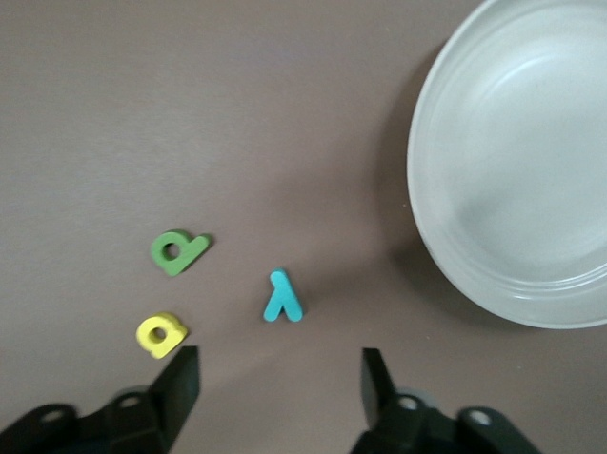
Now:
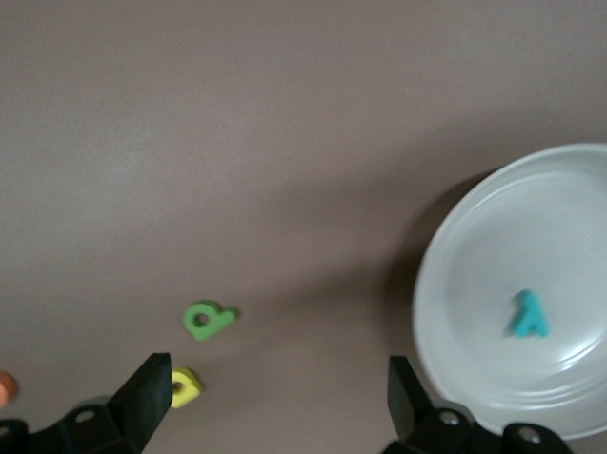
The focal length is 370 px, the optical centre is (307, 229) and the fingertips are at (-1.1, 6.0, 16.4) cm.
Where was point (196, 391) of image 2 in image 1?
[180, 336]
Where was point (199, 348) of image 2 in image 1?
[176, 286]
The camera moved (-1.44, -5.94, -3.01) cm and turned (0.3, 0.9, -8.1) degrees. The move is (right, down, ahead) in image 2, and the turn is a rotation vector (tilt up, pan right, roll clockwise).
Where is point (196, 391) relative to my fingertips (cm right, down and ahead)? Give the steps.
In image 1: (180, 336)
Lens distortion: small
Corrected for the turn = (180, 336) rotated by (-0.3, -0.9, 8.1) degrees = (159, 319)
Shift in y = 319 - 391 = -72 px
Pixels from centre = 319 - 229 = 90 px
Depth = (focal length * move down - pixels from centre * move ahead) / shift = (370 * (-5.94) - 90 * (-3.01)) / (-72) = (-2197.8 - (-270.9)) / (-72) = -1926.9 / (-72) = 26.8 cm
Right of the camera = (x - centre x) * depth / focal length = (196 - 307) * 26.8 / 370 = -8.0 cm
Down from the camera = (y - centre y) * depth / focal length = (391 - 229) * 26.8 / 370 = 11.7 cm
Offset = (right, down, depth) - fingertips = (-8.0, 11.7, 26.8) - (-1.1, 6.0, 16.4) = (-6.9, 5.7, 10.4) cm
Between the fingers? no
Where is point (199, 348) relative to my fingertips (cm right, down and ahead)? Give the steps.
In image 1: (176, 286)
Lens distortion: small
Corrected for the turn = (176, 286) rotated by (-0.3, -0.9, 8.1) degrees = (162, 269)
Shift in y = 269 - 348 = -79 px
Pixels from centre = 269 - 229 = 40 px
Depth = (focal length * move down - pixels from centre * move ahead) / shift = (370 * (-5.94) - 40 * (-3.01)) / (-79) = (-2197.8 - (-120.4)) / (-79) = -2077.4 / (-79) = 26.3 cm
Right of the camera = (x - centre x) * depth / focal length = (199 - 307) * 26.3 / 370 = -7.7 cm
Down from the camera = (y - centre y) * depth / focal length = (348 - 229) * 26.3 / 370 = 8.5 cm
Offset = (right, down, depth) - fingertips = (-7.7, 8.5, 26.3) - (-1.1, 6.0, 16.4) = (-6.6, 2.5, 9.9) cm
Between the fingers? no
